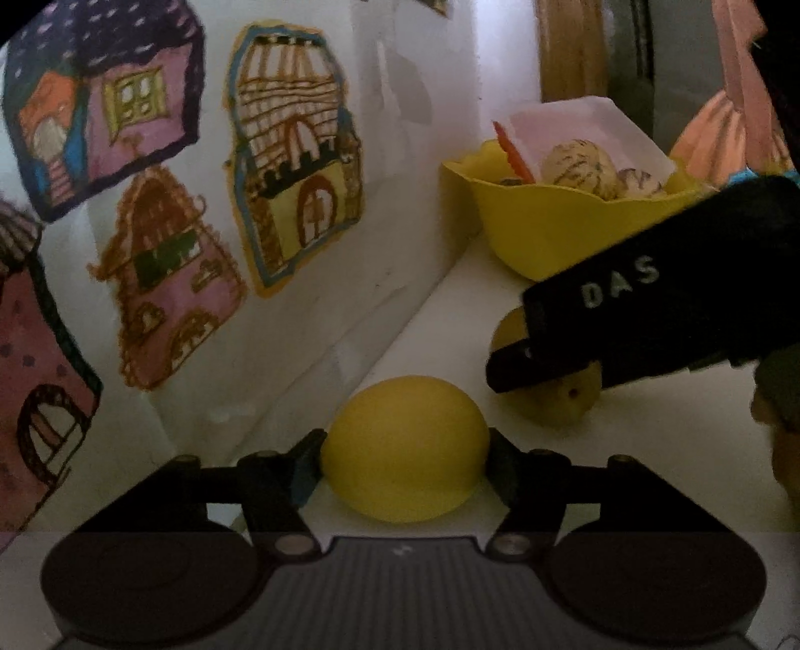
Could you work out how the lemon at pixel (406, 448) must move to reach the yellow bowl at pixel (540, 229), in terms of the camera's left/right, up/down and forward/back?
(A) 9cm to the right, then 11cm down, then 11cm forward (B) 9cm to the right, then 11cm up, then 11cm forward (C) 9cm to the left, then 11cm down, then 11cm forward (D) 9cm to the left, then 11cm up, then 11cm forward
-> B
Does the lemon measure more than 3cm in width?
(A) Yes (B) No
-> A
